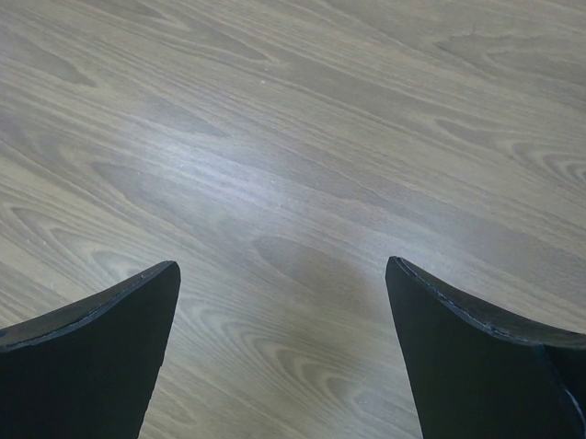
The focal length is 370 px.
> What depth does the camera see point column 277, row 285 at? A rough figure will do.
~11 in.
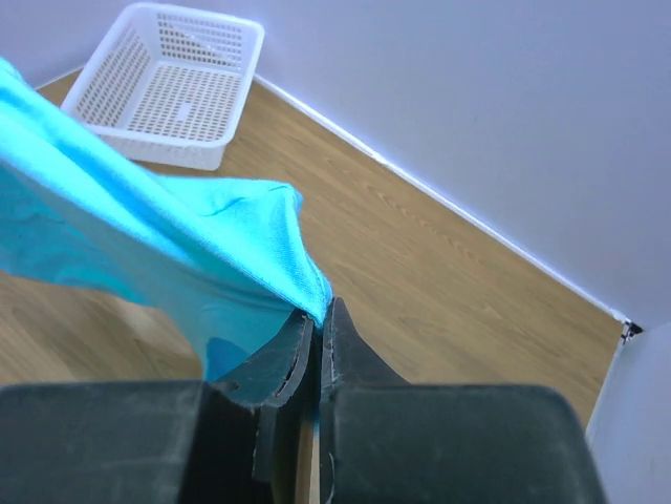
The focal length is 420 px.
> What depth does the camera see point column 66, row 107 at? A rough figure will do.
~26 in.
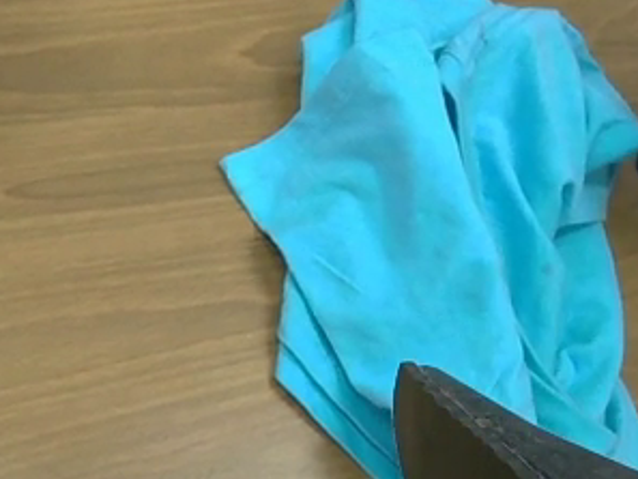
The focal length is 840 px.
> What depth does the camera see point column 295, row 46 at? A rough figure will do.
~19 in.
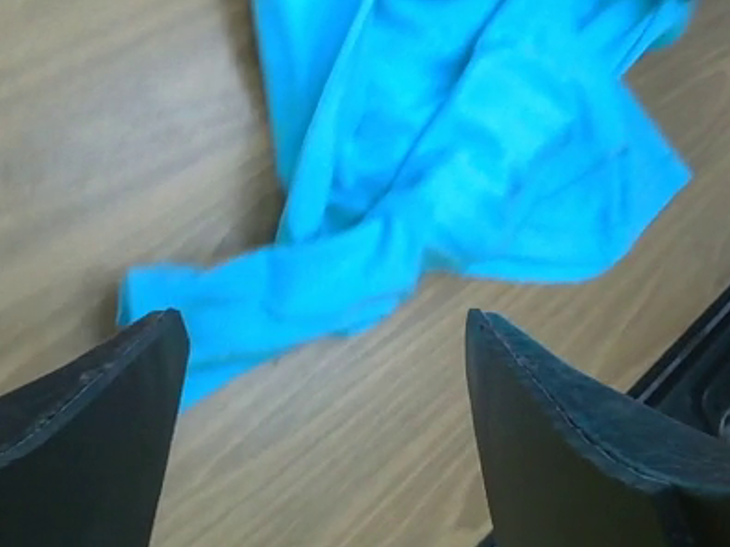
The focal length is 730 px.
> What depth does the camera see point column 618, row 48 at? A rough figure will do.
~15 in.
